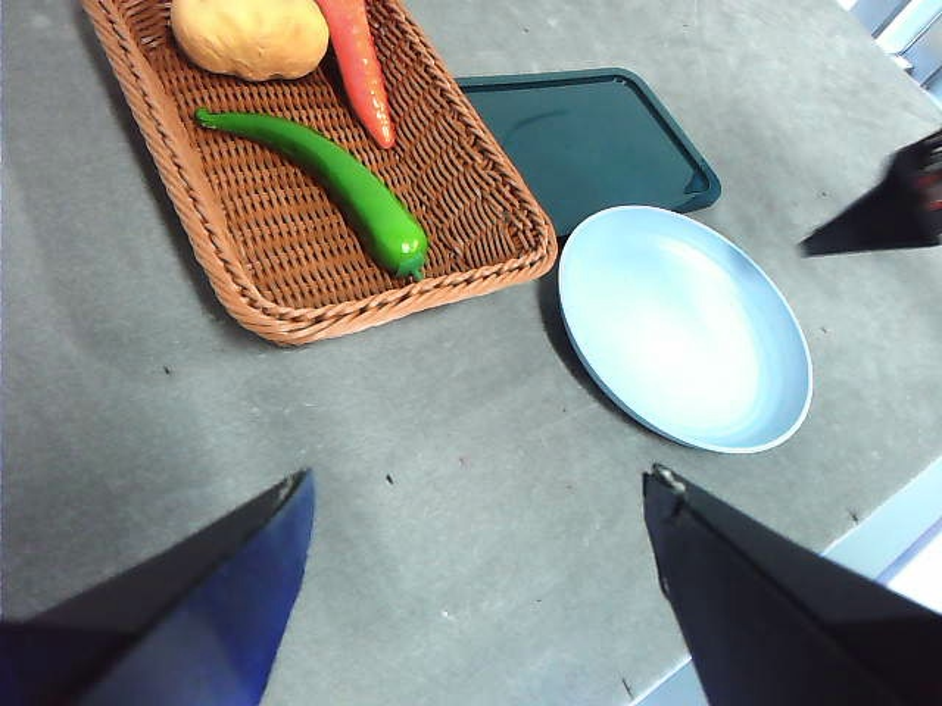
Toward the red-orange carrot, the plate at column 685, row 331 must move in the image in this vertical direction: up.
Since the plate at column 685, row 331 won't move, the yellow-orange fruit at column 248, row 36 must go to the right in the image to meet it.
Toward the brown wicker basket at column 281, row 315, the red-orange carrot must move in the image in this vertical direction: down.
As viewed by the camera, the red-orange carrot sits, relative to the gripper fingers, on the left.
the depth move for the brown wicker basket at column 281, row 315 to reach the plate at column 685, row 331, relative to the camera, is farther
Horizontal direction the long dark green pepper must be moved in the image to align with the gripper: right.
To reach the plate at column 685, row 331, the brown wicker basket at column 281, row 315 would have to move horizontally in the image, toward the right.
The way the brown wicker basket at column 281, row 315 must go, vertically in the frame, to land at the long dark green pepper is up.
